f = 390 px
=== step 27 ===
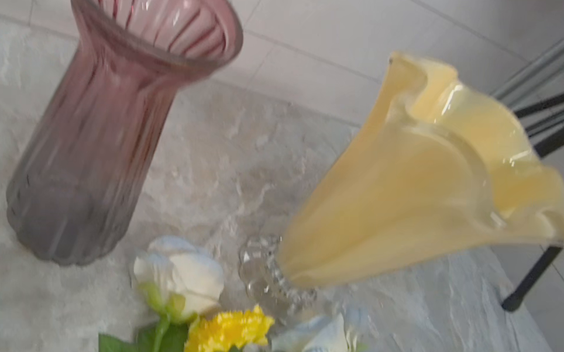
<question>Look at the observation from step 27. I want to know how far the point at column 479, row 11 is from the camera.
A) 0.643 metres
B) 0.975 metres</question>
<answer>A</answer>
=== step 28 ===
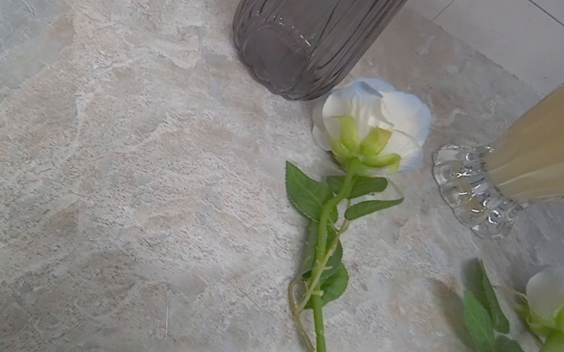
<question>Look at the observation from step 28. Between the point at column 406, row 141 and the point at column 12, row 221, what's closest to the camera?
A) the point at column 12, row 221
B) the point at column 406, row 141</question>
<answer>A</answer>
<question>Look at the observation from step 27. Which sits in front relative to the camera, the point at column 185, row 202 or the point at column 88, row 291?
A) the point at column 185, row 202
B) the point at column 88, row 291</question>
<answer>B</answer>
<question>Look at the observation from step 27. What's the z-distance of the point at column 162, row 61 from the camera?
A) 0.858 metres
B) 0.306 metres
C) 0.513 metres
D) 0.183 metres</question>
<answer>D</answer>
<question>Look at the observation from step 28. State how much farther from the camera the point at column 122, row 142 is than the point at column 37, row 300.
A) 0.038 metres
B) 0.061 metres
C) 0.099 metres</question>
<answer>B</answer>
